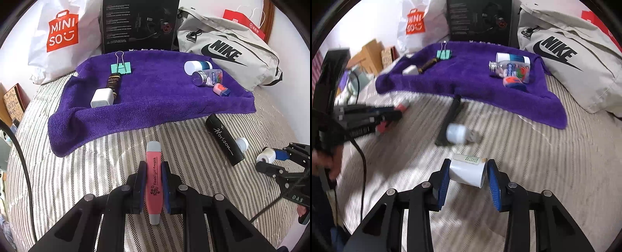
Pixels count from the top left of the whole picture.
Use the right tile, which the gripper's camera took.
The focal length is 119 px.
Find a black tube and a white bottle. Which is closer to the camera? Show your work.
Black tube: pixel (450, 116), depth ≈ 15.5 cm
White bottle: pixel (467, 172), depth ≈ 9.7 cm
Depths: 9.7 < 15.5
Answer: white bottle
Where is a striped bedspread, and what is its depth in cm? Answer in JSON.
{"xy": [554, 164], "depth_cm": 12.5}
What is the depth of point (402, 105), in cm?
18.4
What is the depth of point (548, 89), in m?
0.205
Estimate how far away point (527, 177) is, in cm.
12.0
